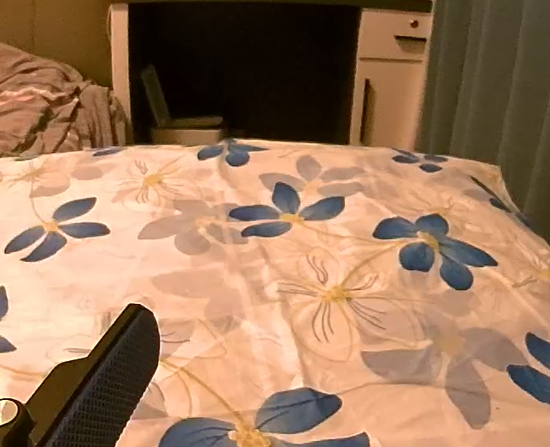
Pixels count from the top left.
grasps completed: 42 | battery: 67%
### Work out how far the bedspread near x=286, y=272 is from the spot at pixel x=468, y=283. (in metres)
Around 0.13 m, point to point.

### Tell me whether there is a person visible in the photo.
No, nobody is visible.

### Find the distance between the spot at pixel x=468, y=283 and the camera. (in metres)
Depth: 0.35 m.

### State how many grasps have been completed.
42 grasps

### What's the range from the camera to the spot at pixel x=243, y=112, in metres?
Roughly 1.73 m.

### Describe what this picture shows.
A black gripper finger reaches in over a surface covered with floral fabric, with white furniture, a curtain and a heap of rumpled cloth behind it.

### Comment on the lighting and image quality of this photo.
The lighting is warm and dim, and the image looks somewhat soft and grainy.

